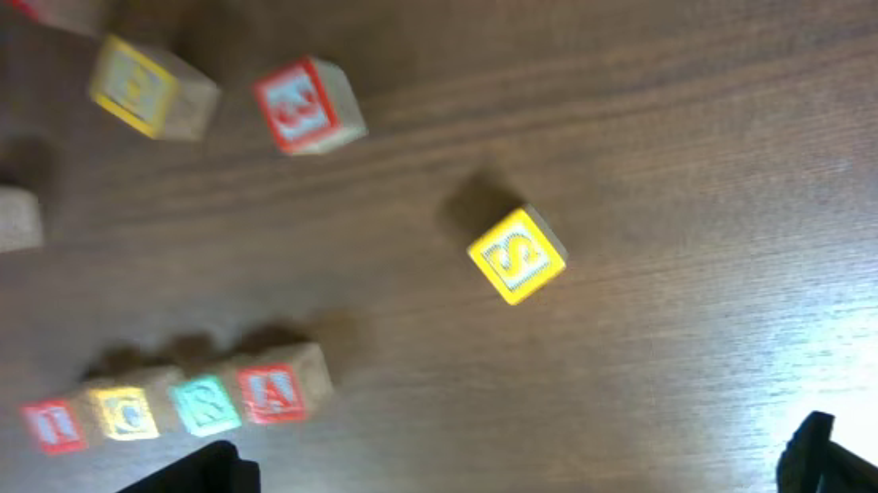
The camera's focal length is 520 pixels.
Q: Suppose the planner mirrors the frame horizontally. Which side, right or left, holds the cube at (155, 93)?
A: right
Q: If the robot exchanged the positions of the block at (519, 255) and the cube at (155, 93), would the cube at (155, 93) appear on the right or left of the block at (519, 255)?
A: right
